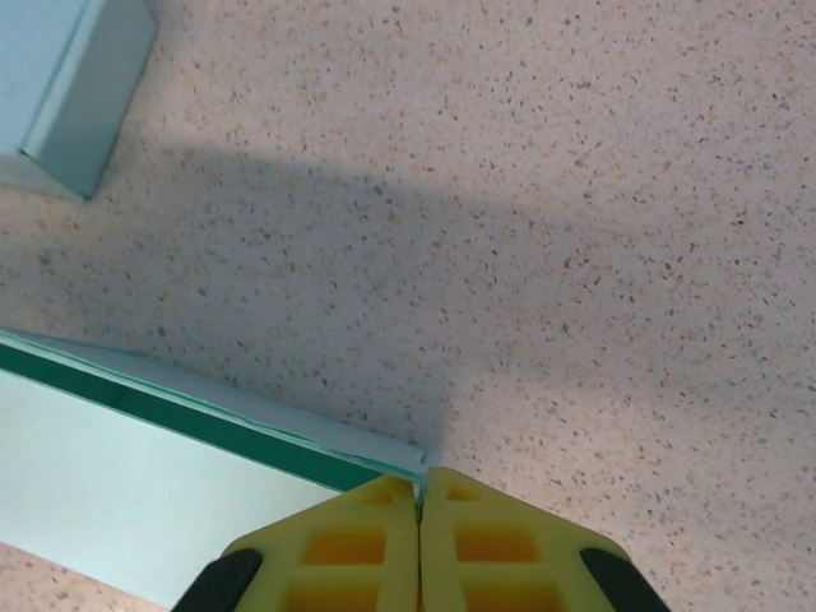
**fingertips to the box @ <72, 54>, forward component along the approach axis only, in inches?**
7.0 in

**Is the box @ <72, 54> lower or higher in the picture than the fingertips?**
higher

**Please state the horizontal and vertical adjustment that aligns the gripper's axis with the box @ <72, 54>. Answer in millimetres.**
152 mm left; 77 mm up

